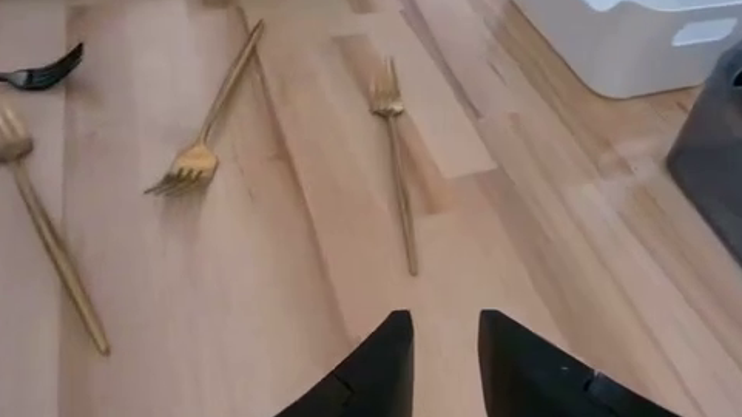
If the robot turns its camera a little to the right, does the blue-handled utensil at column 30, row 79 move toward the middle of the view?
a: no b: yes
a
Suppose the blue-handled utensil at column 30, row 79 gets bumped leftward in the photo. Does that move it toward the centre?
a: no b: yes
a
Which half of a non-mirrored copy of this photo contains the gold utensil at column 5, row 139, right or left?
a: left b: right
a
Quick one: tapping the gold fork at column 386, row 94 to move it nearer the gold utensil at column 5, row 139. right or left side, as seen in the image?
a: right b: left
a
